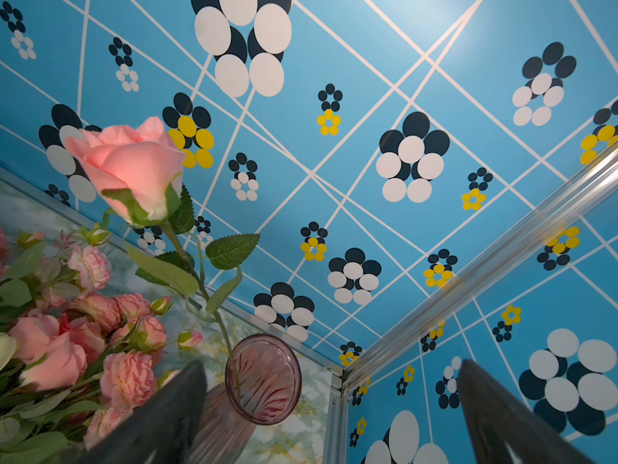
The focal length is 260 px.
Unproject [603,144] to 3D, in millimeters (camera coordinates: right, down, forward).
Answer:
(429, -119, 348)

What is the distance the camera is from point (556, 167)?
1.230 feet

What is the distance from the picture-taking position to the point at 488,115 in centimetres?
36.4

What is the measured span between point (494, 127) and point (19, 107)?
0.813 meters

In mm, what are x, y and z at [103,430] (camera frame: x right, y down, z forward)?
(-244, 221, 329)

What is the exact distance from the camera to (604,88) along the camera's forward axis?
1.050 feet

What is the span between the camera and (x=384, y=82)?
1.224 feet

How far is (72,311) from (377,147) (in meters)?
0.540

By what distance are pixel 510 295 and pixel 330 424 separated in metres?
0.450

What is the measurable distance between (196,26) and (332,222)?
0.359m

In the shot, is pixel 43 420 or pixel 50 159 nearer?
pixel 43 420

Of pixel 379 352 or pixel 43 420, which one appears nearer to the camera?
pixel 43 420

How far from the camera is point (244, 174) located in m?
0.491

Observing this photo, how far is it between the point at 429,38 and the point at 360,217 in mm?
273

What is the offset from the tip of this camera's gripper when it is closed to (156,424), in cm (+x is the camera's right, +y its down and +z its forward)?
(-4.8, 0.0, -2.1)

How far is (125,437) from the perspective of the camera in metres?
0.070

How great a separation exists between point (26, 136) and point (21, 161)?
0.195ft

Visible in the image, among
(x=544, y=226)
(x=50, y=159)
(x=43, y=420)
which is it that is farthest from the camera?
(x=50, y=159)

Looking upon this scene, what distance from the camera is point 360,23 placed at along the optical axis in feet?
1.138

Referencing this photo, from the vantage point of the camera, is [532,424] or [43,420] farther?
[43,420]

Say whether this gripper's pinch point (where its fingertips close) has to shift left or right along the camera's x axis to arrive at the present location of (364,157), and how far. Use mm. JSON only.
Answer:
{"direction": "right", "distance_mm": 89}

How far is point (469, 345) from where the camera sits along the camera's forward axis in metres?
0.435

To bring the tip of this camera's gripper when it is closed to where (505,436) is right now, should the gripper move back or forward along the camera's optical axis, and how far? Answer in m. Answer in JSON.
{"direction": "back", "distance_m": 0.030}

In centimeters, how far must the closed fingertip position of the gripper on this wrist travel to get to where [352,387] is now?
66.3

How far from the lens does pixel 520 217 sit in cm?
42.2

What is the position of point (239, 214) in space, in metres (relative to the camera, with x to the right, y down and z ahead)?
(-0.139, -0.033, 0.536)

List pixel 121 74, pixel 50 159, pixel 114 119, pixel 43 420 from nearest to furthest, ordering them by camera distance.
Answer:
pixel 43 420, pixel 121 74, pixel 114 119, pixel 50 159
